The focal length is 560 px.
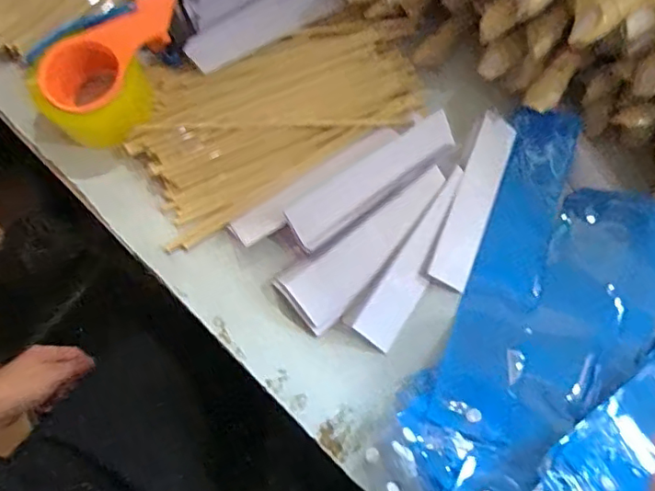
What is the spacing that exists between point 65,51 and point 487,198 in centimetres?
43.6

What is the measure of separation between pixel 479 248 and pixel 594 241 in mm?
110

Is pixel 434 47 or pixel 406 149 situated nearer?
pixel 406 149

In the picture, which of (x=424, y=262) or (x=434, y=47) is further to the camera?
(x=434, y=47)

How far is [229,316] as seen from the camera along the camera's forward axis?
0.515 meters

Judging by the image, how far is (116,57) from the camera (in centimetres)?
55.9

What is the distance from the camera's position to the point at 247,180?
1.812 feet

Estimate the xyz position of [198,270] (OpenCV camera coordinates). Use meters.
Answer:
(-0.123, 0.024, 0.529)

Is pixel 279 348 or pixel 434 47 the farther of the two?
pixel 434 47

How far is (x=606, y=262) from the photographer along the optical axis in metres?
0.523

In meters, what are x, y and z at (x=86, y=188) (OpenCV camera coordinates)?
(-0.244, -0.057, 0.565)

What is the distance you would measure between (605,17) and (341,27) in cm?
26.5

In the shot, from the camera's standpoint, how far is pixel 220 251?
0.535 meters

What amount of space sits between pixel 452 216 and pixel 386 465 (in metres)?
0.235

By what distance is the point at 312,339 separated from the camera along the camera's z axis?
1.666ft

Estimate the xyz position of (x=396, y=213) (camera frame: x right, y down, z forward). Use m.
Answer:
(0.066, -0.030, 0.528)

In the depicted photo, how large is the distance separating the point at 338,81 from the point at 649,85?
0.295m

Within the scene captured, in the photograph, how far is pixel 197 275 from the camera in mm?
527

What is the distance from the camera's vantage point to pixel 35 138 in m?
0.576

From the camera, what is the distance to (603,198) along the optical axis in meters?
0.555

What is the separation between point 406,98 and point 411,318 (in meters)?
0.233
